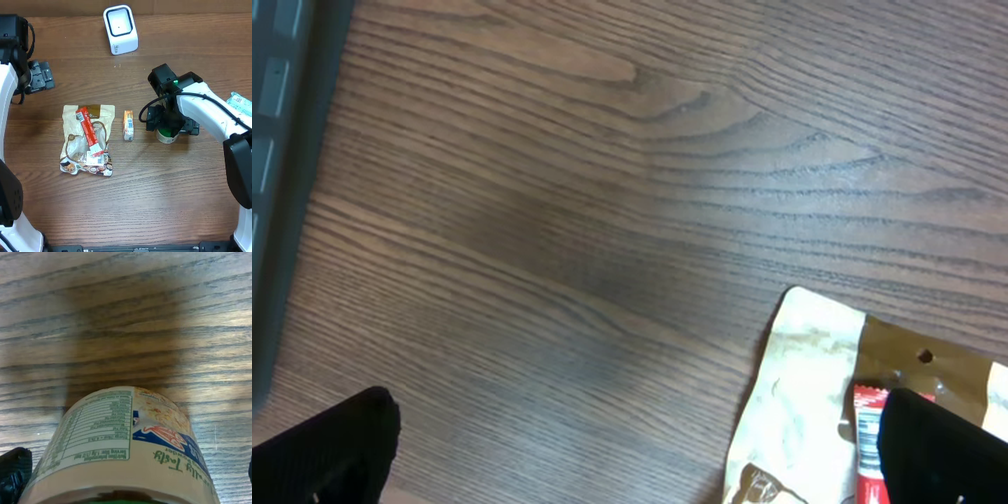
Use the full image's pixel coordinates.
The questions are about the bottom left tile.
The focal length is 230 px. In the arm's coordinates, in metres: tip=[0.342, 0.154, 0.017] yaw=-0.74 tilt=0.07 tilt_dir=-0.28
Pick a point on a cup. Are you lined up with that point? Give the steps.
Cup: pixel (123, 455)
Where the gripper would land: (139, 428)
Offset right in the image ≈ -0.007 m
Offset up in the image ≈ 0.022 m, after correcting for the viewing angle (in raw pixels, the point is below the landing spot)
Image right, in the arm's axes = (cos(yaw), sin(yaw)) = (cos(-0.74), sin(-0.74)) = (0.738, -0.674)
Image up, in the arm's axes = (-sin(yaw), cos(yaw)) = (0.674, 0.738)
Move = offset right × image right + offset up × image up = -0.007 × (0.738, -0.674) + 0.022 × (0.674, 0.738) = (0.010, 0.021) m
Goal = tip + move = (0.342, 0.154) + (0.010, 0.021) = (0.352, 0.175) m
Distance to move = √(0.010² + 0.021²) = 0.023 m
Lined up (within 0.02 m)? 0.023 ≥ 0.02, so no
